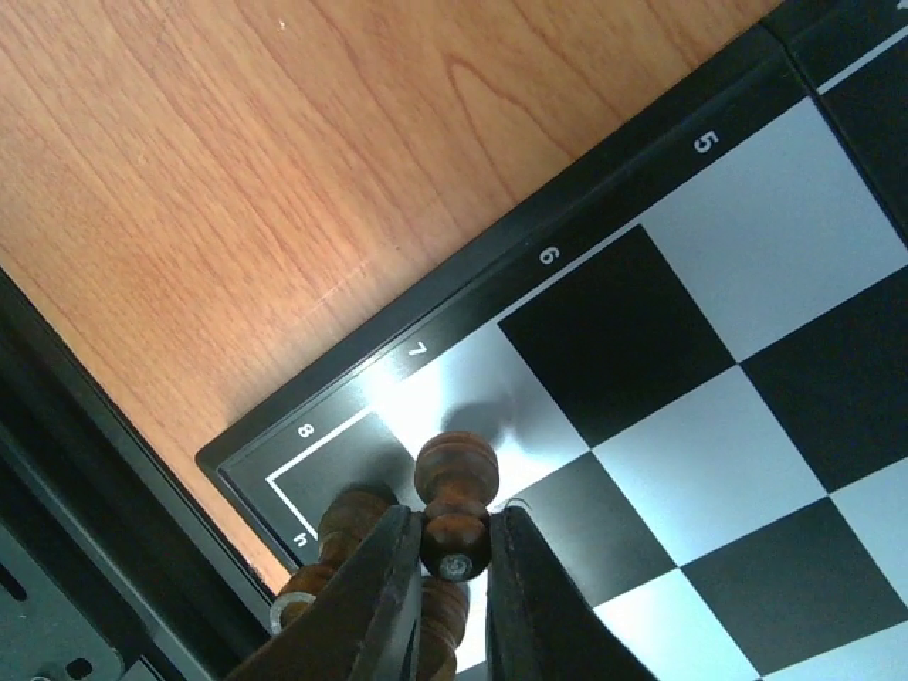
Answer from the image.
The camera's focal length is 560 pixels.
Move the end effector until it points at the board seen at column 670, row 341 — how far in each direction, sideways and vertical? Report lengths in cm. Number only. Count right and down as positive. (3.8, -2.7)
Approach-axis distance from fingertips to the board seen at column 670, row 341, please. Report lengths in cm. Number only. 2.1
